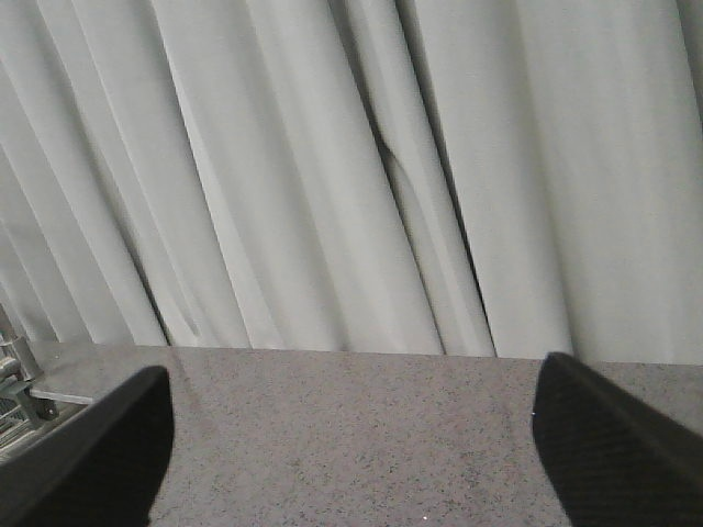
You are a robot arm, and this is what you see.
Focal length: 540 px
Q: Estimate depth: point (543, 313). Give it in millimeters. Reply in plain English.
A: From the viewpoint of this photo, point (543, 313) is 648 millimetres away.
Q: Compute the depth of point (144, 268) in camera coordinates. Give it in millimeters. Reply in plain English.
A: The camera is separated from point (144, 268) by 1044 millimetres.
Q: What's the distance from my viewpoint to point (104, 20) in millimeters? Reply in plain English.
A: The distance between the camera and point (104, 20) comes out to 796 millimetres.
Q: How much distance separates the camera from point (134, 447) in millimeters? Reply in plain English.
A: The camera sees point (134, 447) at a depth of 94 millimetres.
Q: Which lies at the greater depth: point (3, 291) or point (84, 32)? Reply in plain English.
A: Of point (3, 291) and point (84, 32), the one with the larger depth is point (3, 291).
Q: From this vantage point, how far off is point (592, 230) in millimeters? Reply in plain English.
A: Point (592, 230) lies at roughly 600 millimetres from the camera.
